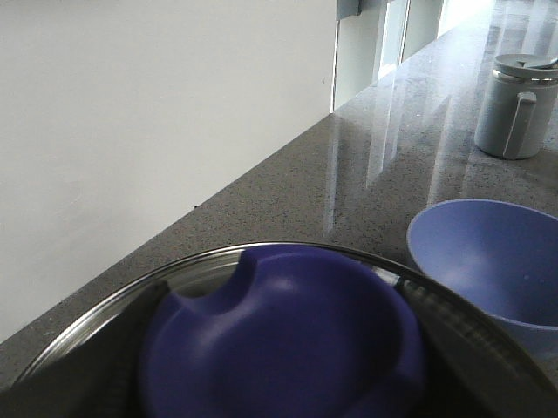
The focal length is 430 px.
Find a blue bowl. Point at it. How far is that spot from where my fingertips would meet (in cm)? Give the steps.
Where the fingertips would meet: at (278, 313), depth ≈ 11.6 cm
Blue bowl: at (305, 335), depth ≈ 9.7 cm
Forward = object depth − fingertip depth = 9.7 − 11.6 = -1.9 cm
Right of the fingertips ≈ 0.6 cm
Down from the fingertips ≈ -0.1 cm
Total distance = √(forward² + right² + down²) = √((-1.9)² + 0.6² + (-0.1)²) = 2.0 cm
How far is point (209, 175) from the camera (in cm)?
51.5
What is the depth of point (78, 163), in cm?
35.5
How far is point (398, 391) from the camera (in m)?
0.086
